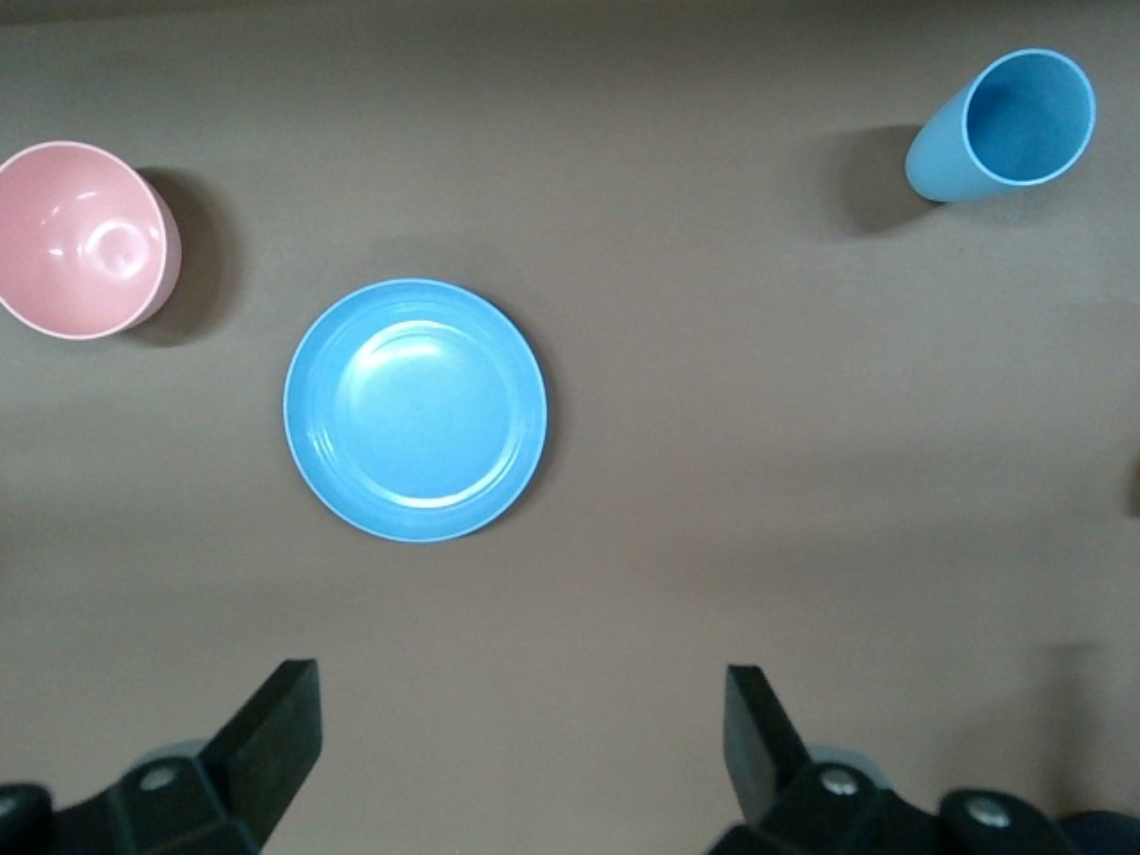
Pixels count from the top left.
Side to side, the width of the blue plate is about 0.201 meters.
